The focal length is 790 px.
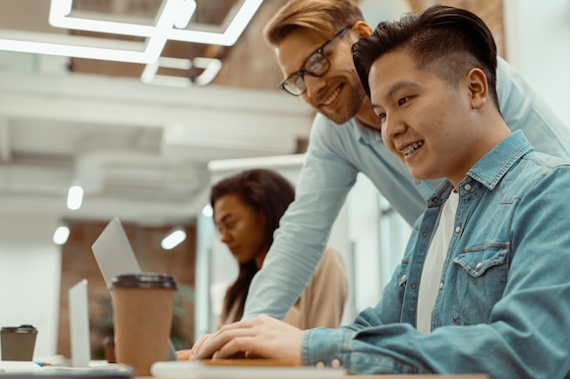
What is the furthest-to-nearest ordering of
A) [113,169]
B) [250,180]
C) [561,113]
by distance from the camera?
[113,169] → [561,113] → [250,180]

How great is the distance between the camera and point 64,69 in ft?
23.3

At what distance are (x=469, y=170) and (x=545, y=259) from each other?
0.31 metres

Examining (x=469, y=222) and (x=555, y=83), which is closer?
(x=469, y=222)

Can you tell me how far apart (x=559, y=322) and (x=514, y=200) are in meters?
0.24

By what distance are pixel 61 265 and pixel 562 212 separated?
11.9m

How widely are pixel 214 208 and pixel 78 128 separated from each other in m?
5.25

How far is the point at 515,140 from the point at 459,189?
12 cm

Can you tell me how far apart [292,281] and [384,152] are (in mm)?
451

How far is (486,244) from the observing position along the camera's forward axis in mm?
1218

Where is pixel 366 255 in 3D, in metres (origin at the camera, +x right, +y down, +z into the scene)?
(0.69, 0.56, 6.69)

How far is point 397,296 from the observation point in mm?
1499

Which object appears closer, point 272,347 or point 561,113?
point 272,347

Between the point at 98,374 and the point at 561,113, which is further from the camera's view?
the point at 561,113

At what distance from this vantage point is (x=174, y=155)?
7.14m

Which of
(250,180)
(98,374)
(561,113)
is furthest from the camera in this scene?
(561,113)

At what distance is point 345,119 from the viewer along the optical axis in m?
2.16

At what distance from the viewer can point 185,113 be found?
6897 mm

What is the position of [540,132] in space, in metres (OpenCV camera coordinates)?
(0.58, -0.13, 1.79)

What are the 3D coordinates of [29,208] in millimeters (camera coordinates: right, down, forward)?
(-3497, 263, 10885)

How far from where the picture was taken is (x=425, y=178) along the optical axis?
143 cm

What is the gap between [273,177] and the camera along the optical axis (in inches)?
129

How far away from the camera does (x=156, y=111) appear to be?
6865mm
